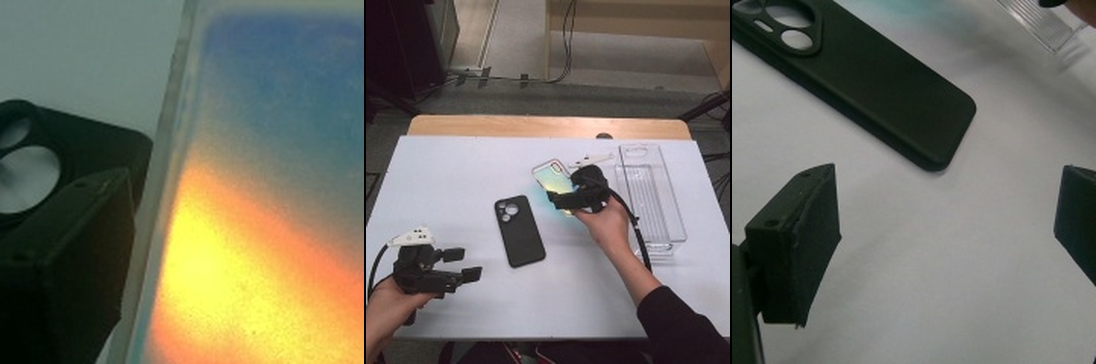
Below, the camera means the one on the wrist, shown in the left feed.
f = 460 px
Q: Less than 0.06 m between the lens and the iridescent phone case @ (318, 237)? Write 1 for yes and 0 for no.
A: 0
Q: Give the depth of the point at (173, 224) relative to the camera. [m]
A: 0.089 m
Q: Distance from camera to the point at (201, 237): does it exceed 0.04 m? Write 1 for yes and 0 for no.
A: 1
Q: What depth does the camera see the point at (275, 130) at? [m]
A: 0.093 m
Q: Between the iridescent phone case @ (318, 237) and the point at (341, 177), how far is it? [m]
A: 0.013 m
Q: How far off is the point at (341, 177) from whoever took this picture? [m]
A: 0.085 m
